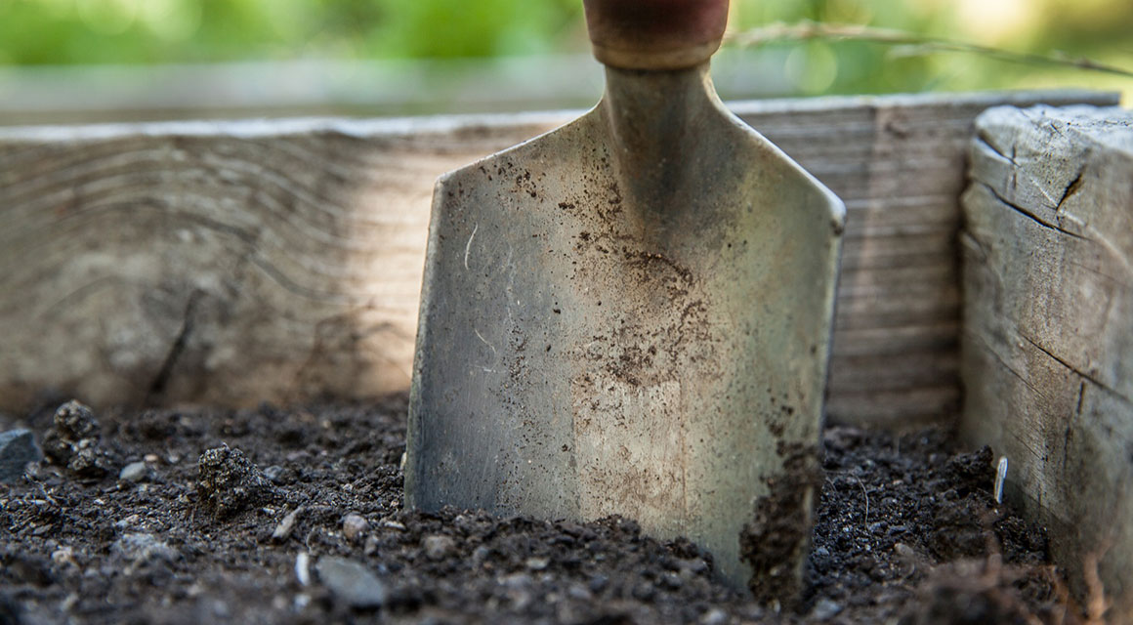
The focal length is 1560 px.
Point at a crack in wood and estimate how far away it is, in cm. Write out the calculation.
Pixel: (174, 352)
Opposite edges: (150, 404), (199, 290)
Size in the image = √((199 - 150)² + (404 - 290)²) = 124 px
True size ≈ 3.5 cm
Distance = focal length × true size / size in the image = 1560 × 3.5 / 124 = 44.0 cm
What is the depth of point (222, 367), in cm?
44.0
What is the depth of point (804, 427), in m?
0.328
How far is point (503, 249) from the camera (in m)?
0.361
